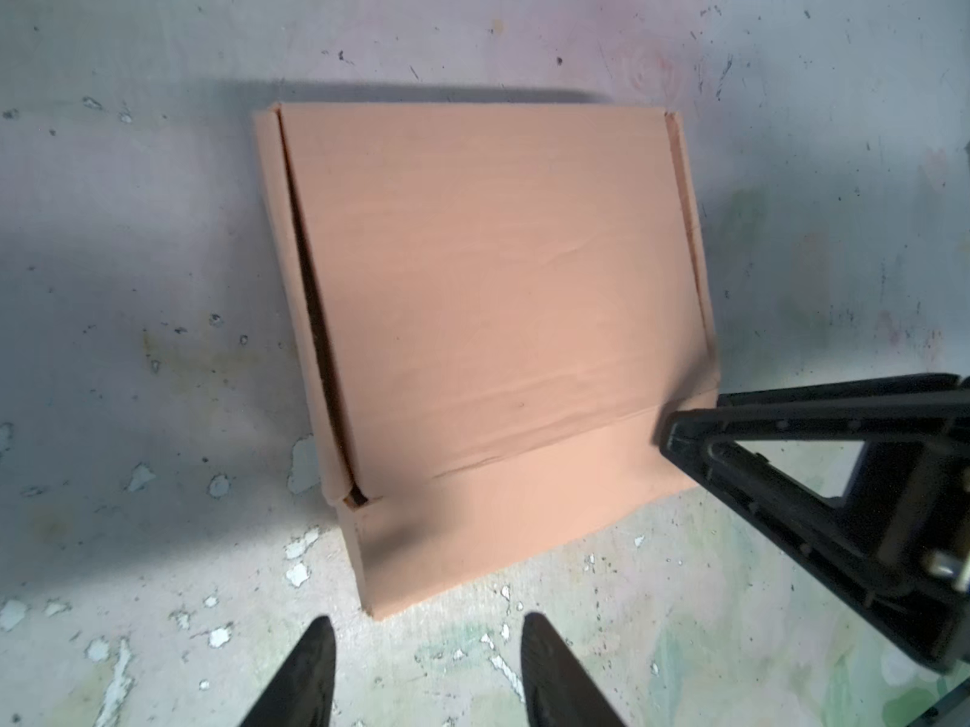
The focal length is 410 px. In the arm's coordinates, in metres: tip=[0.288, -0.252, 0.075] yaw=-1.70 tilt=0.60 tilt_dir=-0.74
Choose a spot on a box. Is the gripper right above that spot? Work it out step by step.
Box: pixel (487, 235)
Going straight down, the gripper lands at: (386, 583)
Gap right in the picture ≈ 0.031 m
Gap up in the picture ≈ 0.099 m
Picture right, in the arm's axes = (cos(yaw), sin(yaw)) = (cos(-1.70), sin(-1.70)) = (-0.129, -0.992)
Picture up, in the arm's axes = (-sin(yaw), cos(yaw)) = (0.992, -0.129)
Move = gap right × picture right + gap up × picture up = 0.031 × (-0.129, -0.992) + 0.099 × (0.992, -0.129) = (0.094, -0.044) m
New position = tip + move = (0.288, -0.252) + (0.094, -0.044) = (0.382, -0.296) m
Length of the move = √(0.094² + (-0.044)²) = 0.104 m
Lined up (within 0.02 m)? 0.104 ≥ 0.02, so no
